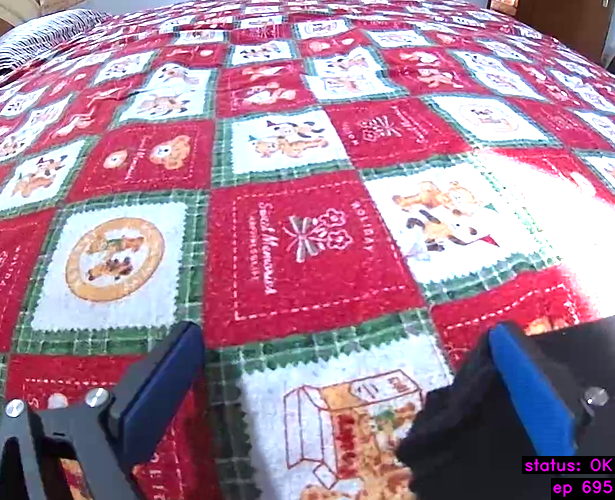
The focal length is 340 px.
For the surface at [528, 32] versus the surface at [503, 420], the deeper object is the surface at [528, 32].
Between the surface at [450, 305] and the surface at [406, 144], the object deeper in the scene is the surface at [406, 144].
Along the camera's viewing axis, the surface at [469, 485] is 7.8 centimetres out.
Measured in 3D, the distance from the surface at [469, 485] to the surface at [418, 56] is 41.7 centimetres.
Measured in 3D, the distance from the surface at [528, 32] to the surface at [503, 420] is 94.5 centimetres.
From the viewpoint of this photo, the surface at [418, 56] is 34.8 centimetres away.
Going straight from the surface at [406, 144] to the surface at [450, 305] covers 12.5 centimetres.
